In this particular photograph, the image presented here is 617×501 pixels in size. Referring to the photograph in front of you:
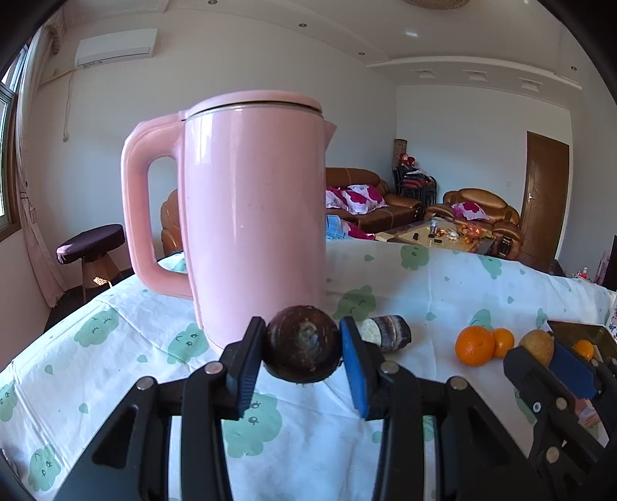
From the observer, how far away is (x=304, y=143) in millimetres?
156

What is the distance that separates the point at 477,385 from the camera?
0.160m

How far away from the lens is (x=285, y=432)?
142 mm

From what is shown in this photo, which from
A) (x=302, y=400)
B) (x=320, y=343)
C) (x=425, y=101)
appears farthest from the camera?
(x=425, y=101)

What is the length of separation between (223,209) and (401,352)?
0.215 meters

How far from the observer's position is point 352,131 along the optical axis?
3.162m

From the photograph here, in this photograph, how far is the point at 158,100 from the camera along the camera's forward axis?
1.482m

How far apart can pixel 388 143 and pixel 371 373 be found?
4.672 m

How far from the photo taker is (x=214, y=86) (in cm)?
176.8

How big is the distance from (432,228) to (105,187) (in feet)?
9.252

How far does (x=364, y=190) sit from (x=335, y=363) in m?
3.009

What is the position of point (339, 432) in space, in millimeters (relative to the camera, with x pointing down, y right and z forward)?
(125, 28, 141)

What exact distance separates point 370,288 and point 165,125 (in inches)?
11.34

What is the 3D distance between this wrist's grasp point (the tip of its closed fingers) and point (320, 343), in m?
0.028

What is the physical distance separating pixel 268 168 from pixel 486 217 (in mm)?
3712

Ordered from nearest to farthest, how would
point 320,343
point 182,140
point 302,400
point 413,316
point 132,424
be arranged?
1. point 132,424
2. point 320,343
3. point 182,140
4. point 302,400
5. point 413,316

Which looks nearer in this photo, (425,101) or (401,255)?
(401,255)

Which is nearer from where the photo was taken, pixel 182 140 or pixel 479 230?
pixel 182 140

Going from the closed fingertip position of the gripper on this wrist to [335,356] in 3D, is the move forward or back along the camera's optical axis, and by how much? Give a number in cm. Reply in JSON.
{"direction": "back", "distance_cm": 2.6}

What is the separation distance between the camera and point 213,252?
0.569 ft

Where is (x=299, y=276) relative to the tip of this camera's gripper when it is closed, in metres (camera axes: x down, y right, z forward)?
(-0.024, -0.002, 0.066)

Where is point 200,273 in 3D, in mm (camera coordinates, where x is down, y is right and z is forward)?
(8, -85, 187)

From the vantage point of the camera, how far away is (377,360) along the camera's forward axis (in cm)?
8.5

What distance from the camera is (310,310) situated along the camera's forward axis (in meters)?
0.114

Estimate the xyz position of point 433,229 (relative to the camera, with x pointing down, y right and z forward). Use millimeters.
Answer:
(-276, 1064, 1683)

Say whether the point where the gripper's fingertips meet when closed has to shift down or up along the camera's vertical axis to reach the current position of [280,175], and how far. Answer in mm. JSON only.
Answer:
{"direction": "up", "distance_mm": 96}

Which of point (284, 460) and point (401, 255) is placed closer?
point (284, 460)
